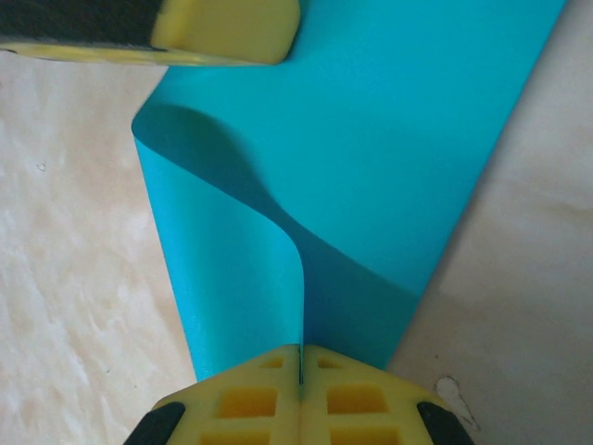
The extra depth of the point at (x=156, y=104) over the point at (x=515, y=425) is 0.047 meters.
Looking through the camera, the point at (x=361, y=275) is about 0.085 meters away.
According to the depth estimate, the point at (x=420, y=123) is 0.078 meters from the camera.
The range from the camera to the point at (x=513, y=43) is 0.069 meters.
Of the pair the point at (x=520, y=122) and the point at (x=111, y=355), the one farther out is the point at (x=111, y=355).
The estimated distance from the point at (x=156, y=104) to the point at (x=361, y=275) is 0.088 meters.
